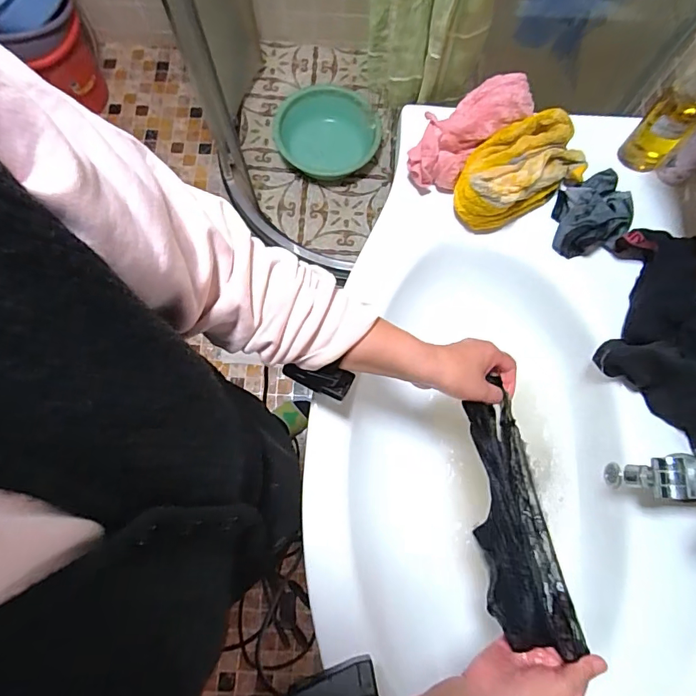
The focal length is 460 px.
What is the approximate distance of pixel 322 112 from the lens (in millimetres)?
1716

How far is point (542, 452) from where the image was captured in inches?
25.20

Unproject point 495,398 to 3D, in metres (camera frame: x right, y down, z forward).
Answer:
(0.157, 0.054, 0.488)

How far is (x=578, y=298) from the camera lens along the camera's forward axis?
0.620 metres

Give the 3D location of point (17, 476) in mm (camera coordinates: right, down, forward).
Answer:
(-129, 50, 179)

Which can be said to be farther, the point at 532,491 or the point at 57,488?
the point at 532,491

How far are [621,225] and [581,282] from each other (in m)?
0.085

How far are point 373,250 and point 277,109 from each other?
4.825 feet

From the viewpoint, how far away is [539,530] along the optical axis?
16.75 inches

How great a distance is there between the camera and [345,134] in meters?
1.691

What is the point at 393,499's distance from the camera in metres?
0.605

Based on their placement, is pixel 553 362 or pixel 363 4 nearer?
pixel 553 362

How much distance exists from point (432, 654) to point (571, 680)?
19.5 centimetres

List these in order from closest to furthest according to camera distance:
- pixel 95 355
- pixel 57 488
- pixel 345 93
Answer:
1. pixel 57 488
2. pixel 95 355
3. pixel 345 93

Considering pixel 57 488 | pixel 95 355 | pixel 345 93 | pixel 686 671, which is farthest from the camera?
pixel 345 93

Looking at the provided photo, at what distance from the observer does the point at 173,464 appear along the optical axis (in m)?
0.268

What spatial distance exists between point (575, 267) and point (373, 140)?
4.057ft

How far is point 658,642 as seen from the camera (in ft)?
1.671

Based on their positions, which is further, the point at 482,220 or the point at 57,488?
the point at 482,220

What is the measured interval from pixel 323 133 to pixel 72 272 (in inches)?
66.58

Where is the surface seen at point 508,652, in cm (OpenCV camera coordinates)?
(14.2, 27.0, 40.7)

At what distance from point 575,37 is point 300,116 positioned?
1227 millimetres

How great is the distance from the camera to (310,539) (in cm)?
52.5
